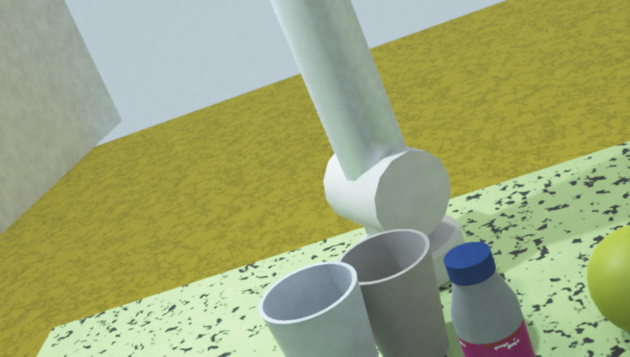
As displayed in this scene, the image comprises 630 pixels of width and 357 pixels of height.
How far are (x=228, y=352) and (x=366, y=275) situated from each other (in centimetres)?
17.9

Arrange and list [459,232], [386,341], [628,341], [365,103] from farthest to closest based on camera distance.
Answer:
[459,232] → [365,103] → [386,341] → [628,341]

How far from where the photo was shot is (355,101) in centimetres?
66.2

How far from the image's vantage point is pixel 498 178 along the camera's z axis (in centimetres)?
272.8

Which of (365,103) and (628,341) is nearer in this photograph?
(628,341)

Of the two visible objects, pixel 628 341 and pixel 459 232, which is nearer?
pixel 628 341

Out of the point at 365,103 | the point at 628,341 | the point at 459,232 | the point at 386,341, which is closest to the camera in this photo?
the point at 628,341

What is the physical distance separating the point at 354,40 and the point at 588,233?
10.75 inches

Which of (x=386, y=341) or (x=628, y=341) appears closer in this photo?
(x=628, y=341)

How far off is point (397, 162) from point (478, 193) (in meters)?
0.211

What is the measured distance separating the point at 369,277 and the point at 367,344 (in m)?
0.098

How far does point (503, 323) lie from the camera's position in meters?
0.489

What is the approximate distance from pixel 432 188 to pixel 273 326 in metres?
0.225

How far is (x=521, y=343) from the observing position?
0.499 meters

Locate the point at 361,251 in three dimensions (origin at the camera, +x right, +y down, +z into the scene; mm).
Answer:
(38, 59, 642)

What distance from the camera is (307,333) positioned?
20.84 inches

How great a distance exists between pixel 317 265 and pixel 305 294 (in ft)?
0.081

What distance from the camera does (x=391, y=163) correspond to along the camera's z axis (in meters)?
0.673

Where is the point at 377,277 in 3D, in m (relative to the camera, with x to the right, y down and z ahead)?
(0.051, 0.081, 0.650)

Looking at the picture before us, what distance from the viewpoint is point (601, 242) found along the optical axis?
565 millimetres

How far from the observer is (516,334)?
49.5 centimetres

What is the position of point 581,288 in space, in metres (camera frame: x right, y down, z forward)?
(0.215, 0.089, 0.640)

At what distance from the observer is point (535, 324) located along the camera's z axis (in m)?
0.619
